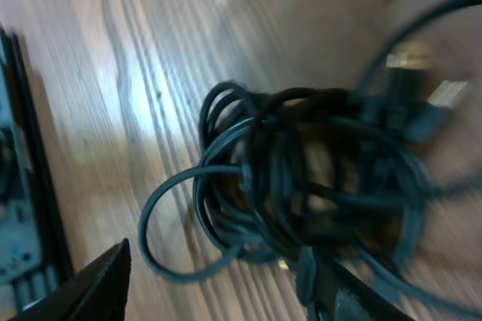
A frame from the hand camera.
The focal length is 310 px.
wrist-cam end effector alignment to the small plug at (445,98)	Right 112 mm, up 29 mm
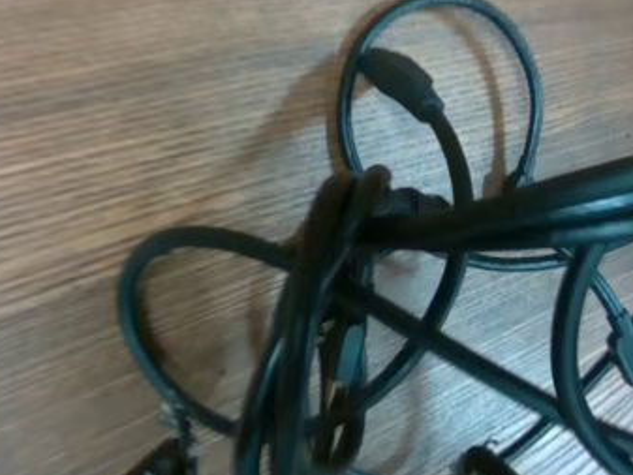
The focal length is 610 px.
wrist-cam end effector alignment to the small plug at (391,68)	Right 22 mm, up 34 mm
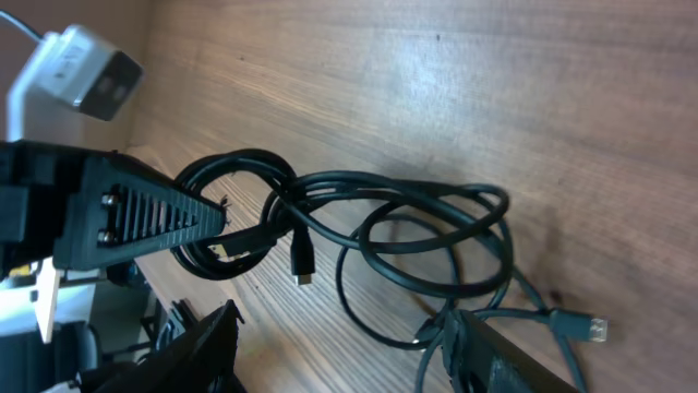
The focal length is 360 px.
wrist-cam end effector alignment to the plug at (582,328)	Right 138 mm, down 84 mm
